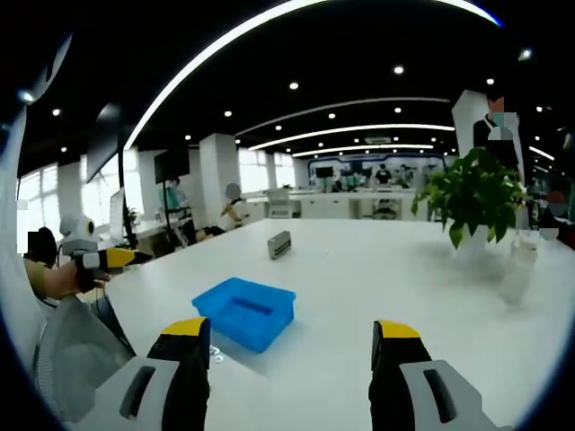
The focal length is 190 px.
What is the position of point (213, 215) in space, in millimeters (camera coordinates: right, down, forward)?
(-1808, -338, 4234)

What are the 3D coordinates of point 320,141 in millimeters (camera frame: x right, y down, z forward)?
(962, -2813, 5497)

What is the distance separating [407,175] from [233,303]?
19.273ft

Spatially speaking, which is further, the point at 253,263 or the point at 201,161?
the point at 201,161

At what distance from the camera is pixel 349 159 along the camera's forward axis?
5437mm

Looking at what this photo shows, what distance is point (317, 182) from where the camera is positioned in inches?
228.54

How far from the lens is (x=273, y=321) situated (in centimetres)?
26.6

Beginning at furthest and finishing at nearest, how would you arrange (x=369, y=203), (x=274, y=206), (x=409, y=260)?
(x=369, y=203) > (x=274, y=206) > (x=409, y=260)

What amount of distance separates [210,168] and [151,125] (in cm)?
177.9

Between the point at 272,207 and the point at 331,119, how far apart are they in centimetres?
282.7

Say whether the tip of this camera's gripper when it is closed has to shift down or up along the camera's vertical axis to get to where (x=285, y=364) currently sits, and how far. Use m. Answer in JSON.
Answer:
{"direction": "down", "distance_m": 0.131}

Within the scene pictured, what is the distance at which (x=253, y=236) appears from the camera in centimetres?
94.4

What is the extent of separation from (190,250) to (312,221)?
734 millimetres

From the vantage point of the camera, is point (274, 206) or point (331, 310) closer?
point (331, 310)

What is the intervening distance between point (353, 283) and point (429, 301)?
0.189 m

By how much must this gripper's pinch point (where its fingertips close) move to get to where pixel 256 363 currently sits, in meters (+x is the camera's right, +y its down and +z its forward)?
(-0.053, 0.134, 0.102)

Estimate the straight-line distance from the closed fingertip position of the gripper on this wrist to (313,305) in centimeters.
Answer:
25.9

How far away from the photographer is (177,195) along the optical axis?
1.779 meters

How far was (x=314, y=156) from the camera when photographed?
585.5 cm

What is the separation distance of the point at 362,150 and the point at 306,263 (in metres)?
5.686

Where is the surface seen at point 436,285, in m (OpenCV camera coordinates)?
(0.347, 0.130, 0.339)

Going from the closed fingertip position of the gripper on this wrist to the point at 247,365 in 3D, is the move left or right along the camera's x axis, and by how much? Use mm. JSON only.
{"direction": "left", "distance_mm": 66}

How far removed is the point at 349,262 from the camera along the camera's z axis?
54.6 centimetres

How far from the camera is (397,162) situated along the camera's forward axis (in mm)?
4732

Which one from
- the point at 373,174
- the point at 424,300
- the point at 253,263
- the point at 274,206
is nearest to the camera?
the point at 424,300

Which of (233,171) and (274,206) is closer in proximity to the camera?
(274,206)

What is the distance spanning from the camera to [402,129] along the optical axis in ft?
14.147
